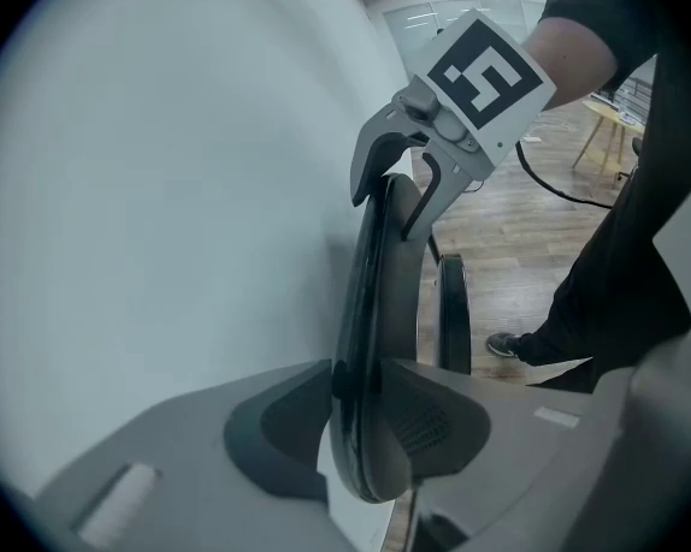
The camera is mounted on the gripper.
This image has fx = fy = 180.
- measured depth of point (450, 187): 13.6 centimetres
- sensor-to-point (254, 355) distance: 12.8 centimetres
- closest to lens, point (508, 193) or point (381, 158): point (381, 158)
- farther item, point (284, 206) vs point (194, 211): point (284, 206)
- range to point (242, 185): 12.6 centimetres
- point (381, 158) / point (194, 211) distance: 17.6 centimetres
